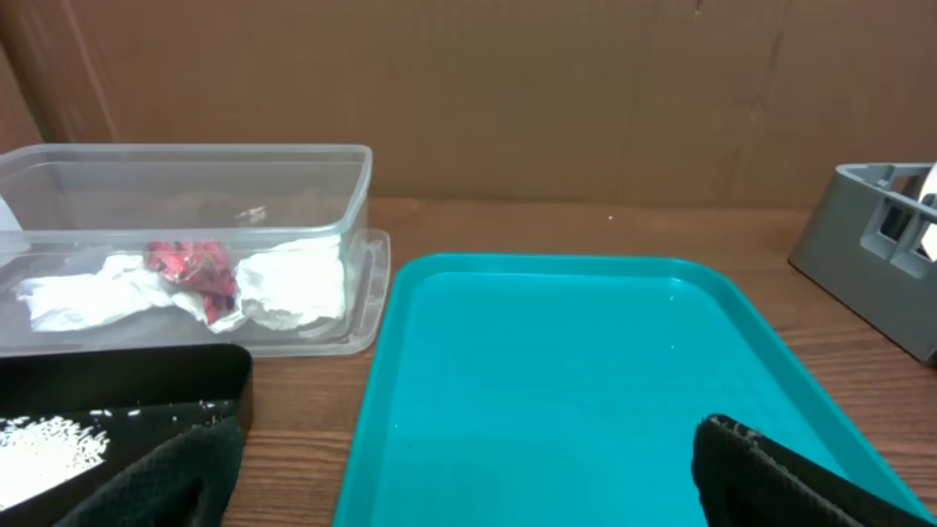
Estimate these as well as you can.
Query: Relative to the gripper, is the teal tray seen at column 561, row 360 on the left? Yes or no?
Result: no
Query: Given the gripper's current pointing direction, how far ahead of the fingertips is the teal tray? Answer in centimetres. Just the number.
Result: 21.7
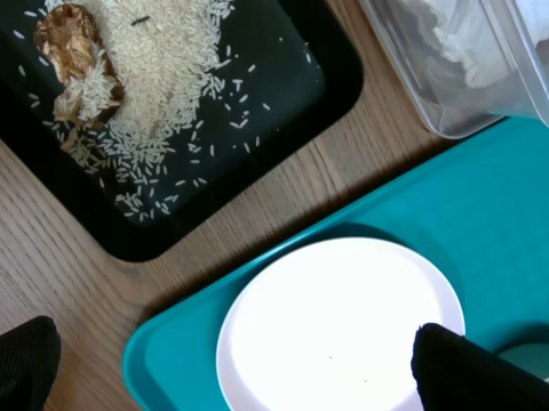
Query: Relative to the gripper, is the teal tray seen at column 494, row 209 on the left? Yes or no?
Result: no
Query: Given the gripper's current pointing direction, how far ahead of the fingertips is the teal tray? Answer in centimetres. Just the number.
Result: 17.5
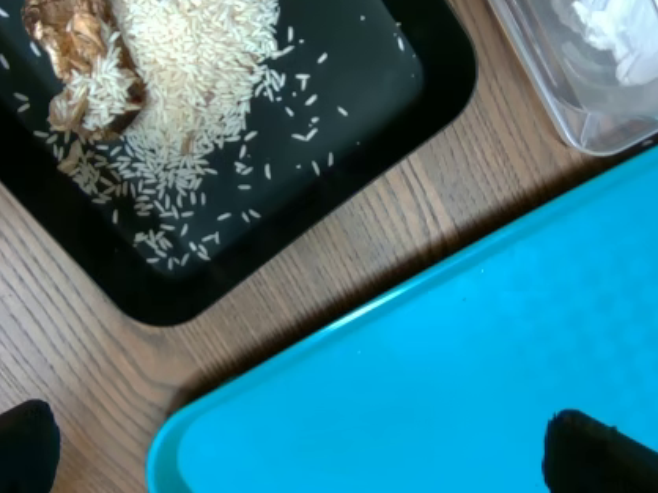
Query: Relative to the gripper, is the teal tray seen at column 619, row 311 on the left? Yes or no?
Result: no
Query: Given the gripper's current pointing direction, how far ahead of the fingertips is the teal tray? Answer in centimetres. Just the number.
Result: 16.8
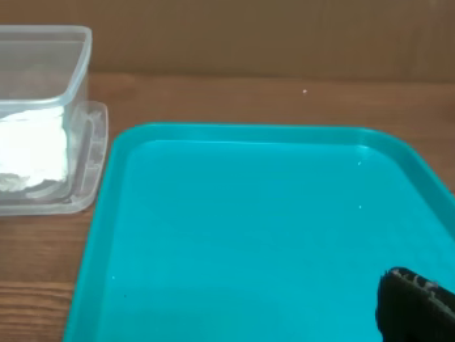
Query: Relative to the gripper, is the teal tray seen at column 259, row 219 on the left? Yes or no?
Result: no
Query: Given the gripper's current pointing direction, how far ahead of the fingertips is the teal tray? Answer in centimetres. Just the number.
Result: 21.6
